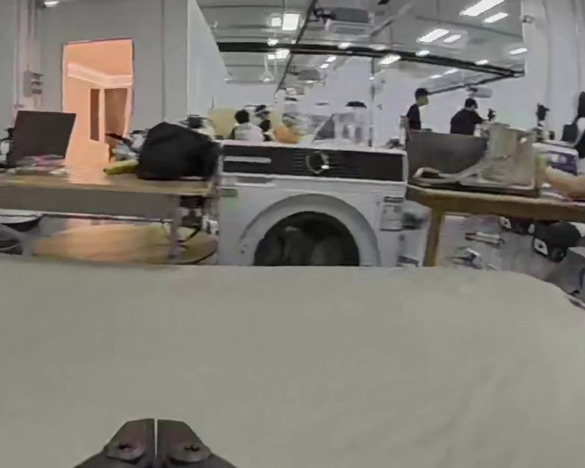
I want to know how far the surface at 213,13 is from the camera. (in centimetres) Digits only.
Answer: 735.2
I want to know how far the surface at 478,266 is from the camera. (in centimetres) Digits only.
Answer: 325.8
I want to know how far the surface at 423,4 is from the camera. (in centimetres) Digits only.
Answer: 776.4
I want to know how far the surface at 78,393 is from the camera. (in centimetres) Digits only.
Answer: 41.4
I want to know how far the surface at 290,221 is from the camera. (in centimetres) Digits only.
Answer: 135.2
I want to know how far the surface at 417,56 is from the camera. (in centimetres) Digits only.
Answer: 791.4
